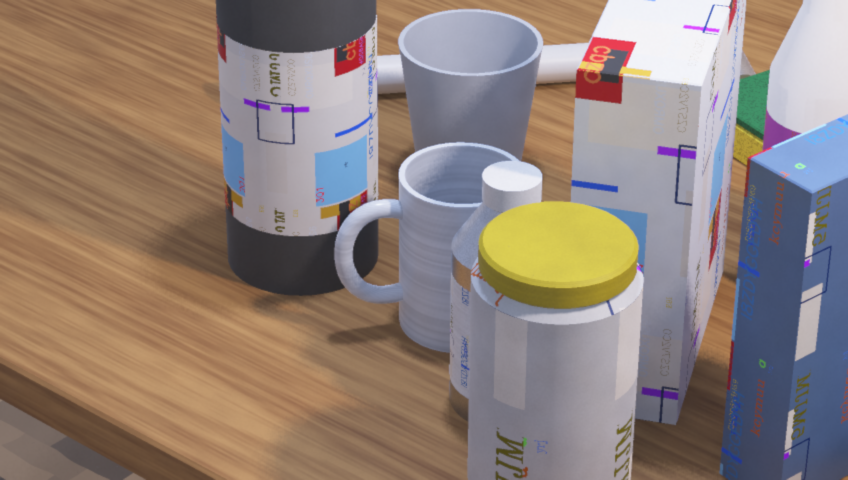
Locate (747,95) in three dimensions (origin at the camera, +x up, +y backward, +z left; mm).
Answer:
(91, -1476, -203)

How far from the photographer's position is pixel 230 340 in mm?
1299

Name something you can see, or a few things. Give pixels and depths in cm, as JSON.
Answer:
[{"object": "jar", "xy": [554, 345], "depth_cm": 109.4}]

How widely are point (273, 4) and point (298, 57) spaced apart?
0.033 meters

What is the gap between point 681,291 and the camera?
119.0 centimetres

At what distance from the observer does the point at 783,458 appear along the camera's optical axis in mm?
1153

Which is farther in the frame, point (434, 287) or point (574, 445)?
point (434, 287)

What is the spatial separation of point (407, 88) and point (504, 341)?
33.0 cm

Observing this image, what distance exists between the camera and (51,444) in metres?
2.624

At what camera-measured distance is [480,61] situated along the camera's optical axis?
56.81 inches

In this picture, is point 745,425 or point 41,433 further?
point 41,433

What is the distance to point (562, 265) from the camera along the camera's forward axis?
1093 mm

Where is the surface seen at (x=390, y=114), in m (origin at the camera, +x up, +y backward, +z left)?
(0.081, -1.517, 0.022)

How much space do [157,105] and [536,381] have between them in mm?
501

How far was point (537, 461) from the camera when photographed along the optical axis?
1.131m

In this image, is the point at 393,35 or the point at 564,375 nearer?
the point at 564,375

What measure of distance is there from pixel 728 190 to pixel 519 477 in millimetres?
264

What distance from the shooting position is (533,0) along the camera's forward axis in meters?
1.658
